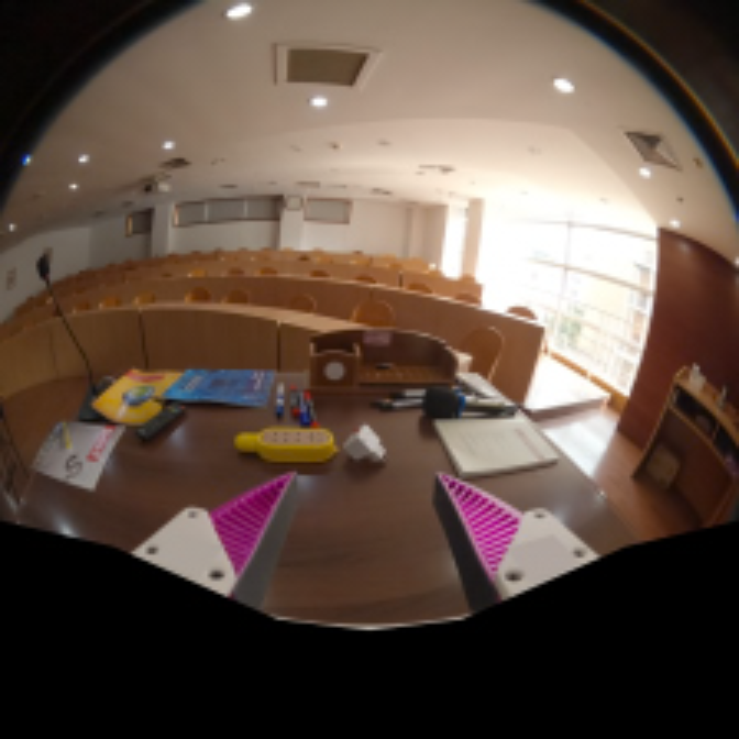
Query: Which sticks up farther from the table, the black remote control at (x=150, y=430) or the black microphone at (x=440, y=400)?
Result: the black microphone
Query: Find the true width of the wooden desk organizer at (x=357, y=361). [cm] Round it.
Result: 15 cm
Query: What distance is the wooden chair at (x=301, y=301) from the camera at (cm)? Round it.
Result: 270 cm
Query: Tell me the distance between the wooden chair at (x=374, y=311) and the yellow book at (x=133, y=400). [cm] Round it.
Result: 241 cm
